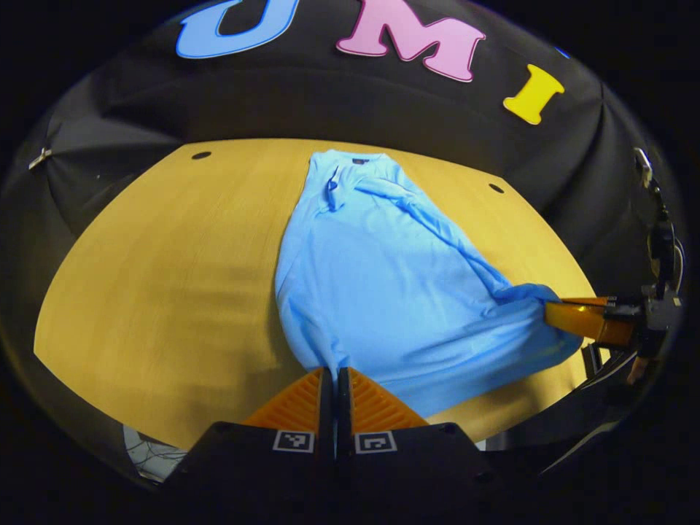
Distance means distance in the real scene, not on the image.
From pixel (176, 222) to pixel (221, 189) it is 11 centimetres.
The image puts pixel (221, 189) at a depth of 36 centimetres.
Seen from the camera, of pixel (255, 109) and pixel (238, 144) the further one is pixel (238, 144).
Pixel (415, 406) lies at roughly 15 centimetres from the camera.
